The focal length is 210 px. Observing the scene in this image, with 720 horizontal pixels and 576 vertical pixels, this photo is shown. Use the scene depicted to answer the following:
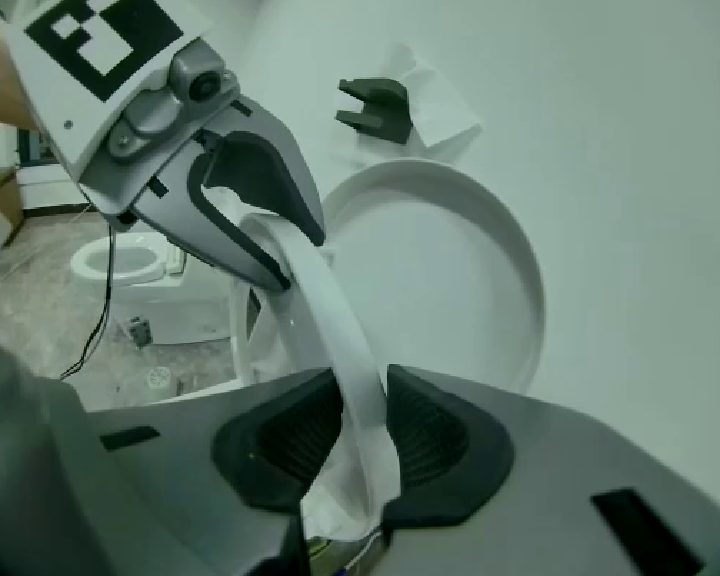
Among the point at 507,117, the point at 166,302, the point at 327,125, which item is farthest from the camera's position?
the point at 166,302

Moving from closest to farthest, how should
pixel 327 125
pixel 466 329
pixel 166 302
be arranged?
pixel 466 329
pixel 327 125
pixel 166 302

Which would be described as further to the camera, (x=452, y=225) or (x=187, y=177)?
(x=452, y=225)

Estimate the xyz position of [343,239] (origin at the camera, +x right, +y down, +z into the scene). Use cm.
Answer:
(-2.4, -7.0, 30.5)

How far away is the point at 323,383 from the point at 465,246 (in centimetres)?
17.2

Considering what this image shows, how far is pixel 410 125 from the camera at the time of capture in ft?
1.139

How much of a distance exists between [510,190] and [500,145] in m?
0.076

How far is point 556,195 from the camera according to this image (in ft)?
0.722

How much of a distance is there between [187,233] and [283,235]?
0.052 meters

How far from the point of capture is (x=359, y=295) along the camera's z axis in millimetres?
289

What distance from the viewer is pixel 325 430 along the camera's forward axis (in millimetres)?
95

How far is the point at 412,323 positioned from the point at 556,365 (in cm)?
26.0

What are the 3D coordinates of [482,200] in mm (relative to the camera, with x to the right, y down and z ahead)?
(106, -73, 162)

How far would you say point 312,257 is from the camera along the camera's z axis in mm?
113

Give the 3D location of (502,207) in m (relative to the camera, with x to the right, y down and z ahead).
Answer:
(0.113, -0.061, 0.146)

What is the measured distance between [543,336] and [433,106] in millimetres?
395

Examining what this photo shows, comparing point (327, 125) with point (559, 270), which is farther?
point (327, 125)

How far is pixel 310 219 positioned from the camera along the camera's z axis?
14.2 centimetres

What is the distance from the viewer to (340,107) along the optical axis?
47.4 cm

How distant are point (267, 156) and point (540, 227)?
0.346 metres

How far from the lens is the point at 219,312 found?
0.873 meters

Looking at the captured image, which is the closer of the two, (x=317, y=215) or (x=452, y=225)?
(x=317, y=215)

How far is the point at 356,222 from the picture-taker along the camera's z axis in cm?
28.7
